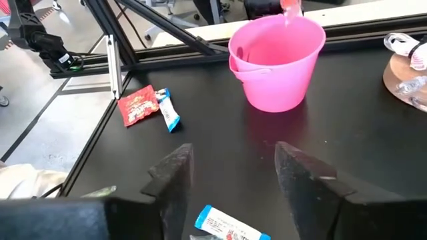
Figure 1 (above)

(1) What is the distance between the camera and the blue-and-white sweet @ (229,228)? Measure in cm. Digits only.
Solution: 27.4
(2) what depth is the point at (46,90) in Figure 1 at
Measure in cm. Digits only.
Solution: 226.6
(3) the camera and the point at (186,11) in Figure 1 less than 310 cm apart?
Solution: Yes
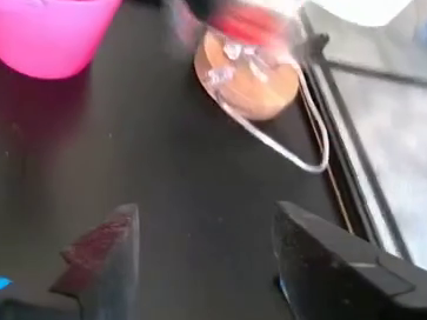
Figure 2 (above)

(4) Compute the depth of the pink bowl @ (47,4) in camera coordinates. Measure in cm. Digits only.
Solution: 28.2
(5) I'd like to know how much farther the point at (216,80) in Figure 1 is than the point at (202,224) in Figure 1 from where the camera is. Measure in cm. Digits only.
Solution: 20.0
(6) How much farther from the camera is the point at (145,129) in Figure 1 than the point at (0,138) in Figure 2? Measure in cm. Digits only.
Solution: 10.9
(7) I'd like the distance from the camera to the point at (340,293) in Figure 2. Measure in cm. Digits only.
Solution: 7.7
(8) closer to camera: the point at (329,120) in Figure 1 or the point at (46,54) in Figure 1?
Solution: point at (329,120) in Figure 1
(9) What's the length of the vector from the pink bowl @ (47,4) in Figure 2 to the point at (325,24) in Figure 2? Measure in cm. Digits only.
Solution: 241.5
